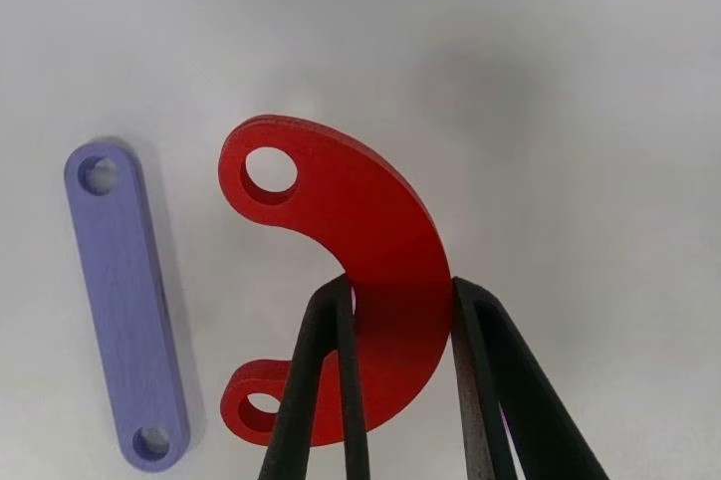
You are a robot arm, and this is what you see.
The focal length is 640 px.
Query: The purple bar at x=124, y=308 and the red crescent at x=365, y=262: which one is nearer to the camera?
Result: The red crescent.
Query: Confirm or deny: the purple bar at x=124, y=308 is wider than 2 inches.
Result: No.
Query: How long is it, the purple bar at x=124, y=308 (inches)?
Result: 3 inches.
